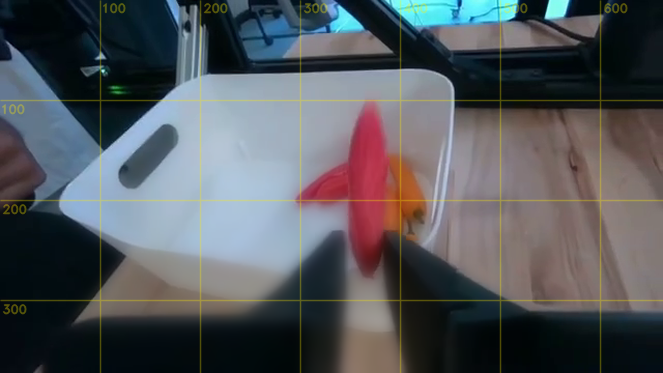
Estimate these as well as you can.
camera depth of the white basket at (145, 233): 22 cm
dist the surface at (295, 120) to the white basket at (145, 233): 13 cm
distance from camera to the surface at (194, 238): 24 cm
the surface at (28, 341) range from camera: 21 cm
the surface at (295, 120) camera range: 25 cm
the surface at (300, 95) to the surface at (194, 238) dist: 13 cm
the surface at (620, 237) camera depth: 19 cm
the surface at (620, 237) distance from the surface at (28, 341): 37 cm
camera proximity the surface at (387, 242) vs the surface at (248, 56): the surface at (387, 242)
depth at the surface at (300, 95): 24 cm
